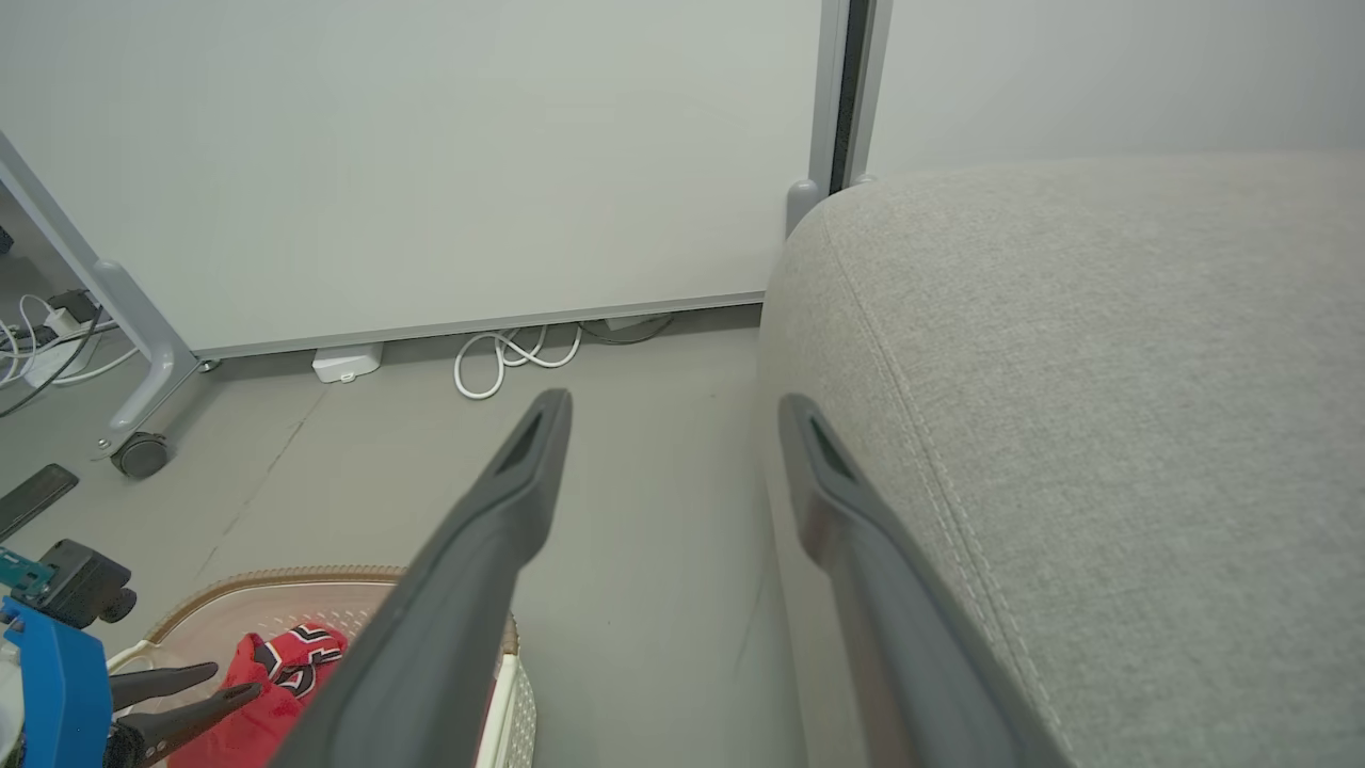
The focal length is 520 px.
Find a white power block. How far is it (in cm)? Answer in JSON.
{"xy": [347, 363], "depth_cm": 80.2}
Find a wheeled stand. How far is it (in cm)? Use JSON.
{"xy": [138, 453], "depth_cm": 67.1}
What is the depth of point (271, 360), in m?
0.869
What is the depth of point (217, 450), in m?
0.713
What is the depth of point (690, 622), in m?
0.493
